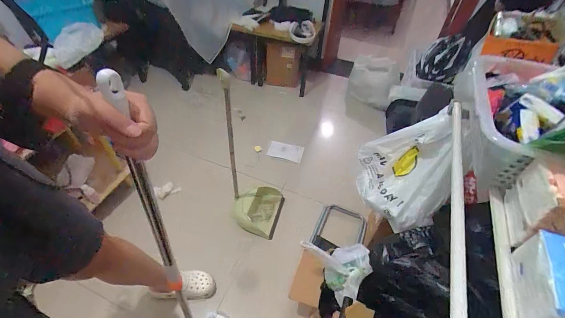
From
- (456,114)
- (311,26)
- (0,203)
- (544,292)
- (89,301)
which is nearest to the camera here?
(544,292)

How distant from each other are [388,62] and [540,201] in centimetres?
178.1

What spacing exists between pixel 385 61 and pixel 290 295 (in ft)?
5.374

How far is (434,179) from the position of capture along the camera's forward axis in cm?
61.4

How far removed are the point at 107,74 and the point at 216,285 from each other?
1.146m

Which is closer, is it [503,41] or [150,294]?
[503,41]

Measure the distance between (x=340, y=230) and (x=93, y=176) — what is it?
1.264 meters

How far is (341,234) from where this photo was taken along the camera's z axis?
1458 millimetres

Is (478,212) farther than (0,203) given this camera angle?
Yes

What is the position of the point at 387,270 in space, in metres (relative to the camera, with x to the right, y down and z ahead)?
(0.198, 0.208, 0.516)

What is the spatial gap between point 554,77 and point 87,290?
59.31 inches

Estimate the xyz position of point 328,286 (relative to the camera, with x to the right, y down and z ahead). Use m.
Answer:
(0.163, 0.453, 0.973)

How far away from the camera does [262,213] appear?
4.654 feet

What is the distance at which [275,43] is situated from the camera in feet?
6.715

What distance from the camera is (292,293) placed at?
1.027 metres

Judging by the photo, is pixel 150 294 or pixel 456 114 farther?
pixel 150 294

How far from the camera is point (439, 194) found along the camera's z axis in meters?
0.611

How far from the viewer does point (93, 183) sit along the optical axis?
1315 mm

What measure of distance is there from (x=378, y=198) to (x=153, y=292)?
969 millimetres

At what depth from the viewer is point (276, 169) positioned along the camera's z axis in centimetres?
171.3

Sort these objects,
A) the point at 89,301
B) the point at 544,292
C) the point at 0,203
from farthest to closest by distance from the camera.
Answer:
1. the point at 89,301
2. the point at 0,203
3. the point at 544,292

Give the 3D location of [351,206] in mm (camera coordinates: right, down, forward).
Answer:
(357, 247, 1420)

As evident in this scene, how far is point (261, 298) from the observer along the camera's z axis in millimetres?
1188
